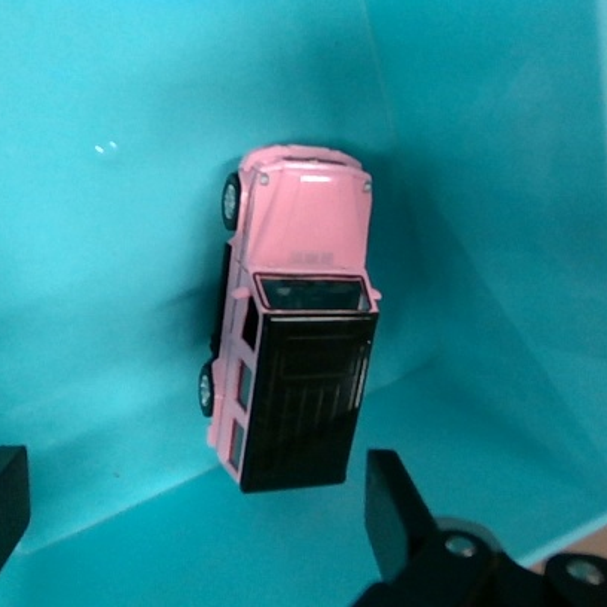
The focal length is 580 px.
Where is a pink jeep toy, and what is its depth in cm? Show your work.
Pixel: (283, 377)
Edges: (270, 488), (313, 147)
Apparent span = √((313 − 270)² + (488 − 147)²) = 344 px
Actual span ≈ 12.8 cm
Depth = focal length × actual span ÷ apparent span = 580 × 12.8 ÷ 344 = 21.6 cm
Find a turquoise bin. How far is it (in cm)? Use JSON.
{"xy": [18, 92], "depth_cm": 20.3}
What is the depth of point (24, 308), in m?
0.225
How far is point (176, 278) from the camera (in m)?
0.239
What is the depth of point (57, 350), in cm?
23.3
